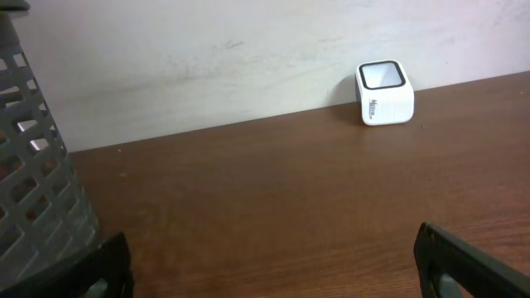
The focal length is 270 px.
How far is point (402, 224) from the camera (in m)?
0.30
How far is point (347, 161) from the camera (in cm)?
42.9
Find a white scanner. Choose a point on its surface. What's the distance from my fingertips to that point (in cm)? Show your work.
Where the fingertips would meet: at (263, 244), depth ≈ 9.5 cm
White scanner: at (384, 93), depth ≈ 48.4 cm
Ahead = object depth − fingertip depth = 48.4 − 9.5 = 38.9 cm
Right of the fingertips ≈ 21.5 cm
Down from the fingertips ≈ -13.5 cm
Total distance = √(ahead² + right² + down²) = √(38.9² + 21.5² + (-13.5)²) = 46.5 cm
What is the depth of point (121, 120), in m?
0.63
